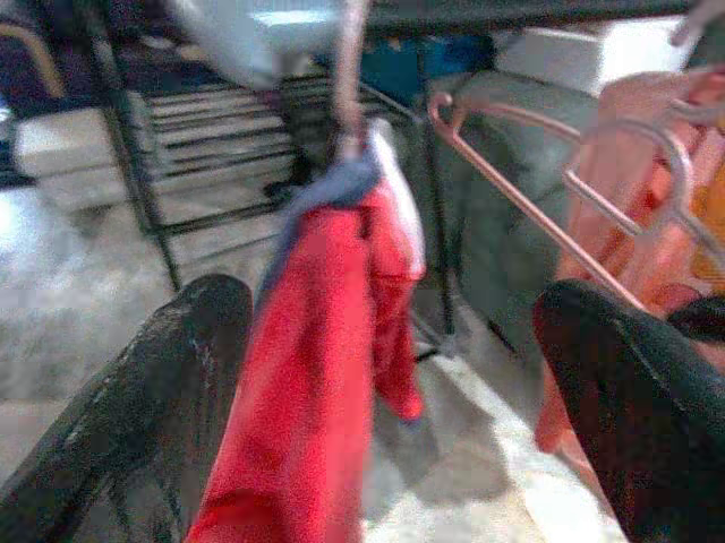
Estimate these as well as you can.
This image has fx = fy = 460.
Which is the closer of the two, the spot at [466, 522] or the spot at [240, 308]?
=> spot at [240, 308]
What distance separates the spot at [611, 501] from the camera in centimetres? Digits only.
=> 7.6
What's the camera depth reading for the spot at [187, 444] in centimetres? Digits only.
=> 6.9
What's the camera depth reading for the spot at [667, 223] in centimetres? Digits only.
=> 51.1
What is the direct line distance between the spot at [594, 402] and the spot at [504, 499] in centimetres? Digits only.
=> 88.6
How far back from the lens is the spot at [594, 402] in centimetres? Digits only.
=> 7.9
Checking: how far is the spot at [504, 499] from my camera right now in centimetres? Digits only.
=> 83.8
